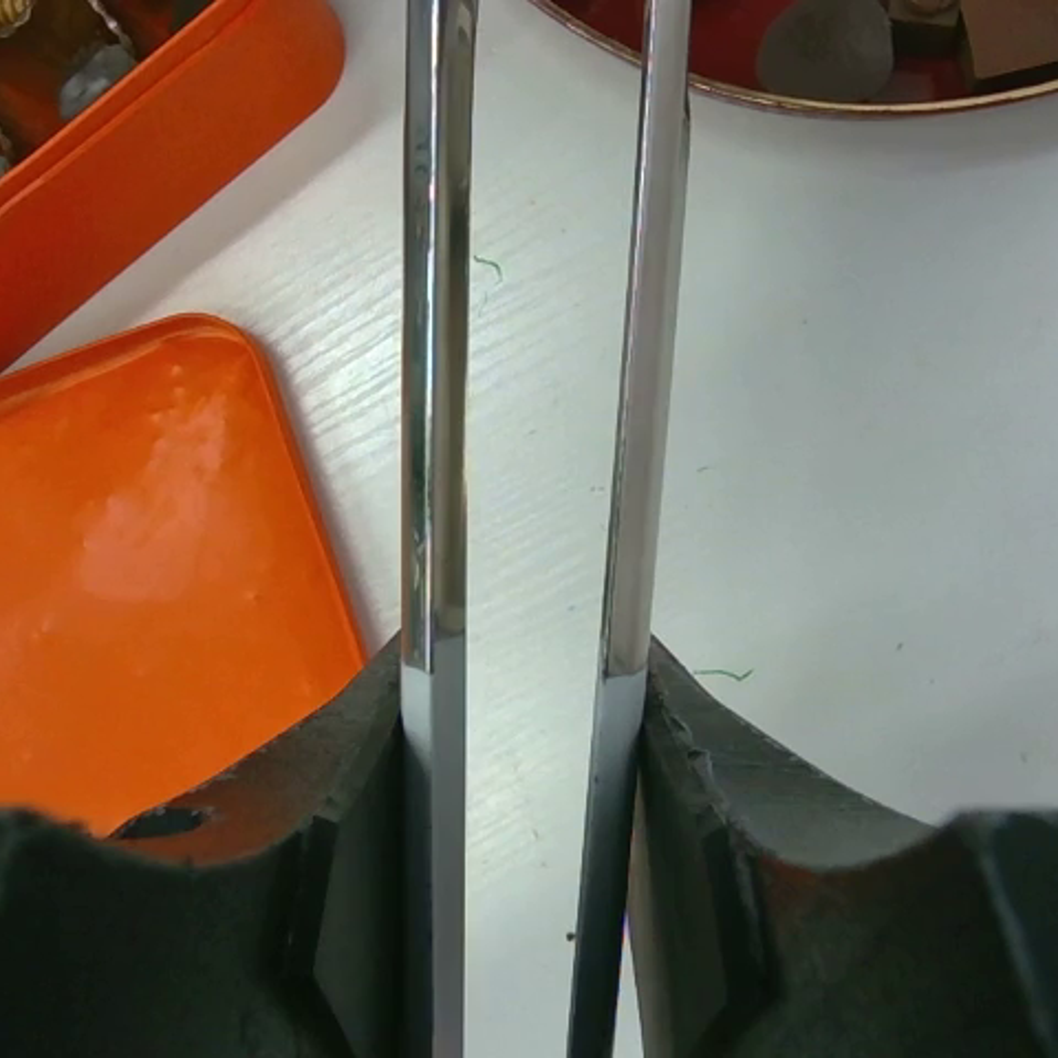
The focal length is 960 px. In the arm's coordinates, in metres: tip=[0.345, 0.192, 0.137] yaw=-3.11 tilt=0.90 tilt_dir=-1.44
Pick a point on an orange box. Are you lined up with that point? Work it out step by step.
Orange box: at (236, 78)
Spot straight below the gripper: (579, 593)
Gap right in the image ≈ -0.088 m
Gap up in the image ≈ 0.137 m
Image right, in the arm's axes = (cos(yaw), sin(yaw)) = (cos(-3.11), sin(-3.11)) = (-1.000, -0.032)
Image up, in the arm's axes = (-sin(yaw), cos(yaw)) = (0.032, -1.000)
Move = gap right × image right + gap up × image up = -0.088 × (-1.000, -0.032) + 0.137 × (0.032, -1.000) = (0.092, -0.134) m
New position = tip + move = (0.345, 0.192) + (0.092, -0.134) = (0.437, 0.058) m
Length of the move = √(0.092² + (-0.134)²) = 0.163 m
Lined up (within 0.02 m)? 0.163 ≥ 0.02, so no
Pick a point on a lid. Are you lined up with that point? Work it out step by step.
Lid: at (47, 585)
Spot straight below the gripper: (579, 593)
Gap right in the image ≈ -0.166 m
Gap up in the image ≈ 0.001 m
Image right, in the arm's axes = (cos(yaw), sin(yaw)) = (cos(-3.11), sin(-3.11)) = (-1.000, -0.032)
Image up, in the arm's axes = (-sin(yaw), cos(yaw)) = (0.032, -1.000)
Move = gap right × image right + gap up × image up = -0.166 × (-1.000, -0.032) + 0.001 × (0.032, -1.000) = (0.166, 0.004) m
New position = tip + move = (0.345, 0.192) + (0.166, 0.004) = (0.511, 0.196) m
Length of the move = √(0.166² + 0.004²) = 0.166 m
Lined up (within 0.02 m)? 0.166 ≥ 0.02, so no
